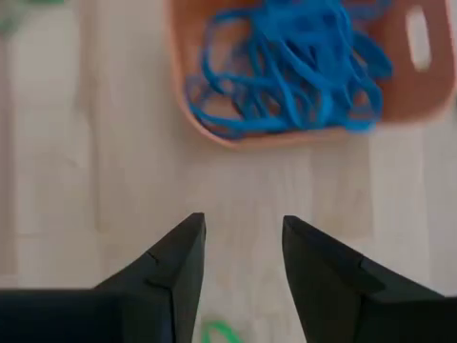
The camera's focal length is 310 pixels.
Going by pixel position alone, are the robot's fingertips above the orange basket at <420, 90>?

No

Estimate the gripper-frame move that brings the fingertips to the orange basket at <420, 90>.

Right: 11.1 cm / up: 3.8 cm / forward: 9.4 cm

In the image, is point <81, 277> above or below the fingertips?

Below

